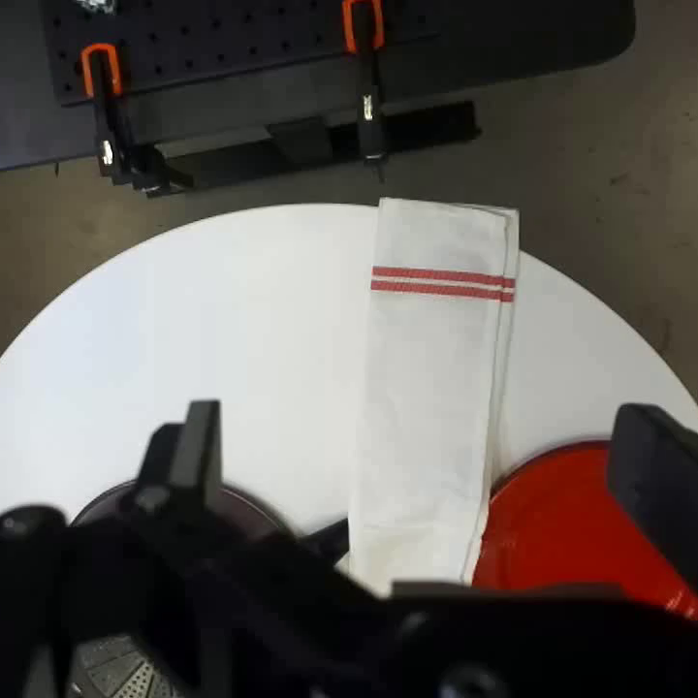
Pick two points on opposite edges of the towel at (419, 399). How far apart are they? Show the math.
True span ≈ 14.1 cm
Opposite edges: (362, 393), (499, 408)
Apparent span = √((499 − 362)² + (408 − 393)²) = 138 px
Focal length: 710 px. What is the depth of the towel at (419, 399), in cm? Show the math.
Depth = focal length × true span / apparent span = 710 × 14.1 / 138 = 72.5 cm
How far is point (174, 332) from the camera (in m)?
0.768
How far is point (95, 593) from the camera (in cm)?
11.0
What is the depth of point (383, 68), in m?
0.572
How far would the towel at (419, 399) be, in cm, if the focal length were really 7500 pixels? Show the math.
Depth = focal length × true span / apparent span = 7500 × 14.1 / 138 = 766.3 cm
